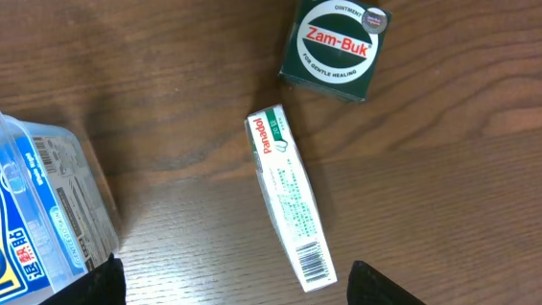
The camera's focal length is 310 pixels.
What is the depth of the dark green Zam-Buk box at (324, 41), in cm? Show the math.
Physical span ≈ 6.1 cm
Edge pixels: (292, 31), (377, 57)
Span in the image = √((377 − 292)² + (57 − 31)²) = 89 px
Depth = focal length × physical span ÷ span in the image = 310 × 6.1 ÷ 89 = 21.2 cm
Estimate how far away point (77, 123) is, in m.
0.24
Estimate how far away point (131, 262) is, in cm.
24.9
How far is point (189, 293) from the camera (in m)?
0.25
